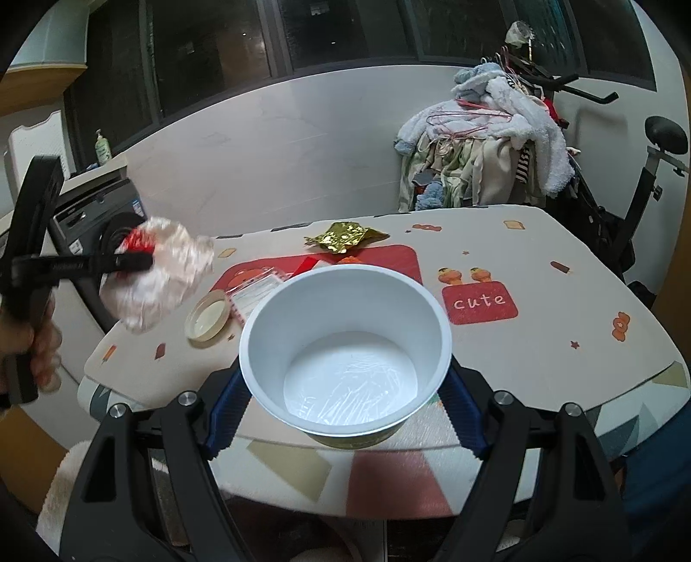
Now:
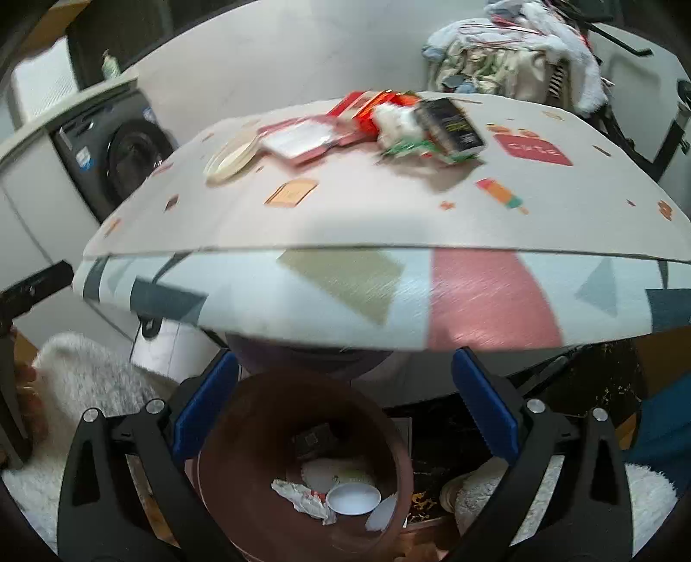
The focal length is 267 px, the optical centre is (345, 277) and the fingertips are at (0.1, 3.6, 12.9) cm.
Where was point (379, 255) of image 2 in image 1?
[316, 454]
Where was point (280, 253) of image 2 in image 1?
[249, 441]
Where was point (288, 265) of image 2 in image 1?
[254, 453]
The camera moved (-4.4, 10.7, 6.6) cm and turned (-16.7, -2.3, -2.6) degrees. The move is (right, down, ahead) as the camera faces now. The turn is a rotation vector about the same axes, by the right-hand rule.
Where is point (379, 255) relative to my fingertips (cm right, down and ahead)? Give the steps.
Same point in image 1: (316, 454)
Lens distortion: too large to triangulate
Depth by eye ≈ 16.9 cm
Right of the camera = (x - centre x) × depth / focal length = (379 - 345) × 16.9 / 267 = 2.2 cm
Down from the camera = (y - centre y) × depth / focal length = (255 - 277) × 16.9 / 267 = -1.4 cm
Offset = (right, down, depth) - fingertips = (2.2, -1.4, 16.9) - (0.1, 3.6, 12.9) = (2.1, -5.0, 4.0) cm
Between the fingers? no
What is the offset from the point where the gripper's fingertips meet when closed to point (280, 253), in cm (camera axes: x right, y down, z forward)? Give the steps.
Same point in image 1: (249, 441)
Lens distortion: too large to triangulate
Depth by eye ≈ 18.8 cm
Right of the camera ≈ -4.8 cm
Down from the camera ≈ -1.7 cm
Offset = (right, down, depth) - fingertips = (-4.8, -1.7, 18.8) - (0.1, 3.6, 12.9) = (-4.9, -5.3, 5.9) cm
Between the fingers? no
